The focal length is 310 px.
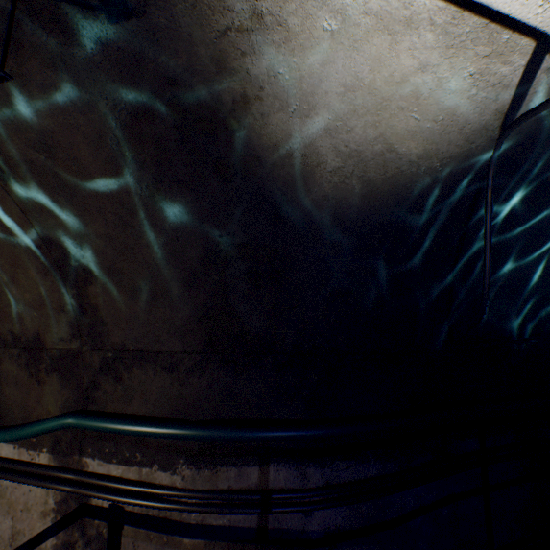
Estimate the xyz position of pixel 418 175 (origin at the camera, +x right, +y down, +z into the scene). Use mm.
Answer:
(1001, -695, 2144)

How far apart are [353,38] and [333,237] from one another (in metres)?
1.18

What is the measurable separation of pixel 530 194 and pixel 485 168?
72cm

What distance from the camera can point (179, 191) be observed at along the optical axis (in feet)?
6.90

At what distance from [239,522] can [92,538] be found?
1.34 meters

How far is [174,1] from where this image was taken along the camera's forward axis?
1.37 m

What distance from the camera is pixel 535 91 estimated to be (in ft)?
5.87

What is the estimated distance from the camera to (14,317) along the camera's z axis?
10.1ft

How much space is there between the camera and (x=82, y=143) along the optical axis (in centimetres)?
196

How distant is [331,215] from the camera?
2.21 meters

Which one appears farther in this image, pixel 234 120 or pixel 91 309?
pixel 91 309

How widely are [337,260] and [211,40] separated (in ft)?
5.16

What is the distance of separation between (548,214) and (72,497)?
5064 mm

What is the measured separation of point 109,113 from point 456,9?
182 centimetres

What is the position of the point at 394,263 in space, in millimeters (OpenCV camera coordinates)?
(1005, -95, 2571)

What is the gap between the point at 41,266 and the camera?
2757 mm

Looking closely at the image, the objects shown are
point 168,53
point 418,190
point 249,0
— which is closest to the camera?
point 249,0

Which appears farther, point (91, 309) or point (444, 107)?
point (91, 309)

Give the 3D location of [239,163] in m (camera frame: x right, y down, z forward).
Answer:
(-0.22, -0.71, 1.98)

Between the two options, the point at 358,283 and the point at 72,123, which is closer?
the point at 72,123

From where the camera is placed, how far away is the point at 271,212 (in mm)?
2186

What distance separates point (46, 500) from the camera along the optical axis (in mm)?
2831

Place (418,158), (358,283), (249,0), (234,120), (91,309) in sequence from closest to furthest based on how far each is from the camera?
(249,0), (234,120), (418,158), (358,283), (91,309)
